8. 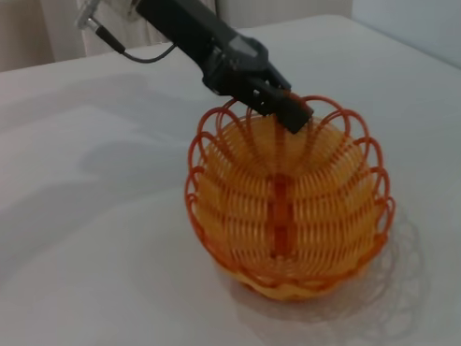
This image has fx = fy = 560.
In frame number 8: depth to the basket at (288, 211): 34.7cm
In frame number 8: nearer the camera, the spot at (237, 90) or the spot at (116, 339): the spot at (116, 339)
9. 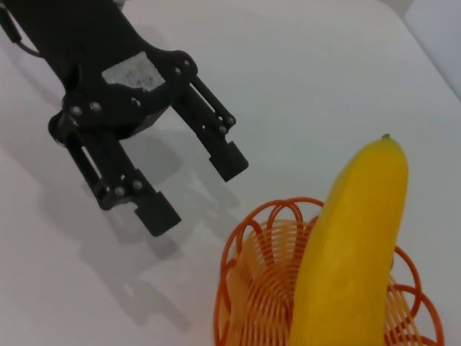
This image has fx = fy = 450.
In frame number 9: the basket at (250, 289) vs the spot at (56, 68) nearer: the spot at (56, 68)
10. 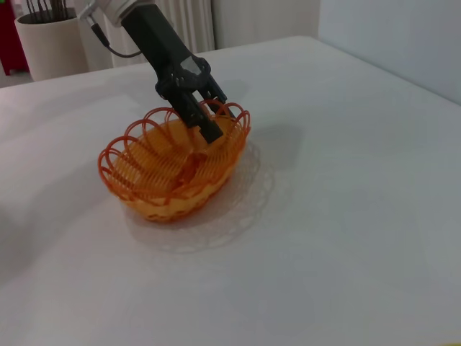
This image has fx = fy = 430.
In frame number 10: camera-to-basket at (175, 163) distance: 41.9cm
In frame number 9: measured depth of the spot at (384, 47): 51.5cm
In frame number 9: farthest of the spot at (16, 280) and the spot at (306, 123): the spot at (306, 123)
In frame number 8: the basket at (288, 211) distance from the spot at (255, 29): 46.9cm
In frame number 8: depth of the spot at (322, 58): 65.2cm
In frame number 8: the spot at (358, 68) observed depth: 61.6cm
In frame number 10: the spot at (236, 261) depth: 32.1cm
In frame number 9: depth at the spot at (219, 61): 40.7cm
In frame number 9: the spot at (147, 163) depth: 30.8cm
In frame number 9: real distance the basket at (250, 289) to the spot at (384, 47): 37.1cm
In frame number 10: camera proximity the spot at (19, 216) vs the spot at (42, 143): the spot at (19, 216)
